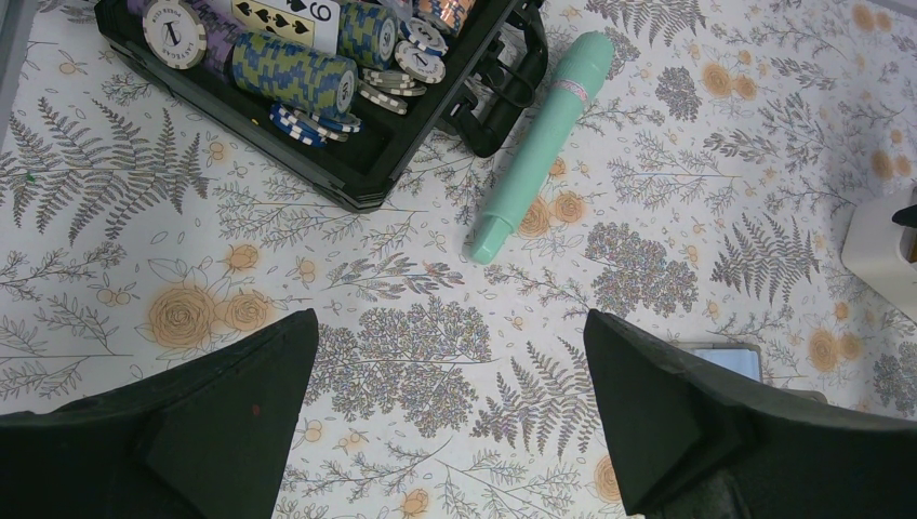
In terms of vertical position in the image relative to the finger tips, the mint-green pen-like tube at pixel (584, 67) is further up.
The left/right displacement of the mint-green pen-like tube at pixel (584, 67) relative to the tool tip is 11.0 cm right.
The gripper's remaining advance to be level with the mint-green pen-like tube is 31.1 cm.
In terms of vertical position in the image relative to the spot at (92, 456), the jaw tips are further up.
